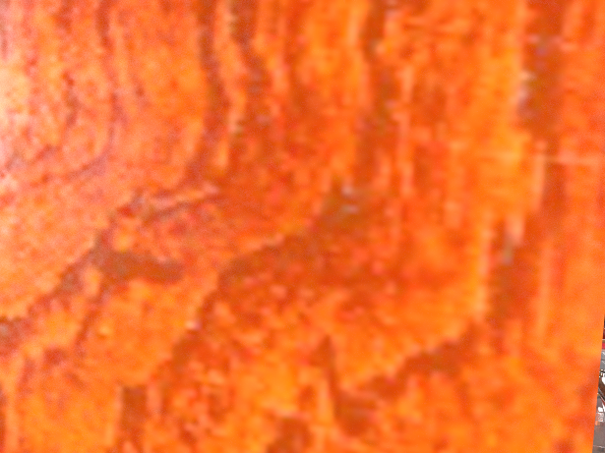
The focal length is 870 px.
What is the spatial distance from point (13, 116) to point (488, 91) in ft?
0.86

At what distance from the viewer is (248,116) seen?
1.50 ft

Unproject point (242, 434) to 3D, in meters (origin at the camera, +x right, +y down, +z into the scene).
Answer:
(-0.03, 0.11, 0.47)

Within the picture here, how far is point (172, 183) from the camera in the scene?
47cm

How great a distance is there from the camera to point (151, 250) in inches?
18.8

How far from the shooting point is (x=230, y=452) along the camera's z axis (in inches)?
18.6

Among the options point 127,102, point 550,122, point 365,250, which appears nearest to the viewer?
point 550,122

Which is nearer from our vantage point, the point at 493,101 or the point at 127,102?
the point at 493,101

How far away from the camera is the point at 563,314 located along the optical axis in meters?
0.42

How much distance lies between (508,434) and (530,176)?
0.13 m

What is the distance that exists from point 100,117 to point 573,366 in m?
0.28

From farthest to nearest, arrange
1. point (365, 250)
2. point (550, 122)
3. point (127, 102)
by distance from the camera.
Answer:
1. point (127, 102)
2. point (365, 250)
3. point (550, 122)

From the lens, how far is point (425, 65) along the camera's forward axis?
1.42ft

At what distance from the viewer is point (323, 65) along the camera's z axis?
45cm

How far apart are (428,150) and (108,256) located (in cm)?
18

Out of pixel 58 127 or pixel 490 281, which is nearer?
pixel 490 281

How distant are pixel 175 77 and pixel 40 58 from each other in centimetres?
8

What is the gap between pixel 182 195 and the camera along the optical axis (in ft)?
1.55

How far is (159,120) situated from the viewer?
472 mm

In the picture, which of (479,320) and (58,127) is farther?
(58,127)

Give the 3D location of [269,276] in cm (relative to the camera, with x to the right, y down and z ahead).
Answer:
(-2, 3, 46)

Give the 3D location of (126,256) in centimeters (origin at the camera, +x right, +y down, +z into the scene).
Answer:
(-10, 2, 48)

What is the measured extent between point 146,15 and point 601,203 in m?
0.26
